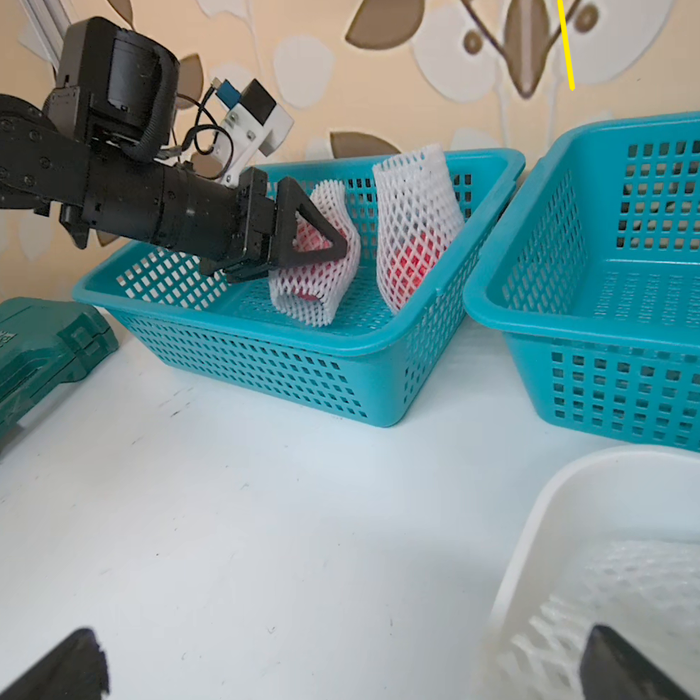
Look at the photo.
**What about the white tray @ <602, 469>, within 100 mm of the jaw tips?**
No.

